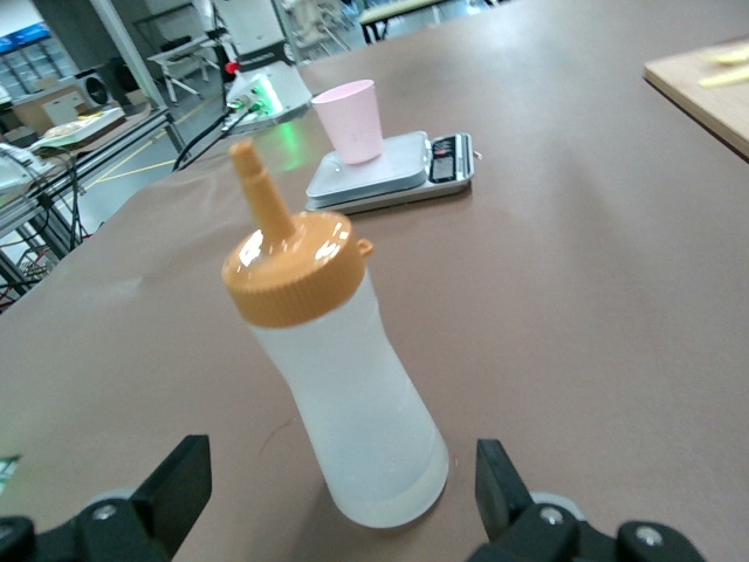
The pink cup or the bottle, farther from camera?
the pink cup

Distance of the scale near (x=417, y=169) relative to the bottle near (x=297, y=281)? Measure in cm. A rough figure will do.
39 cm

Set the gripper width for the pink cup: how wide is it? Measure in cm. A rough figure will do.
6 cm

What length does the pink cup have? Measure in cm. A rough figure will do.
10 cm

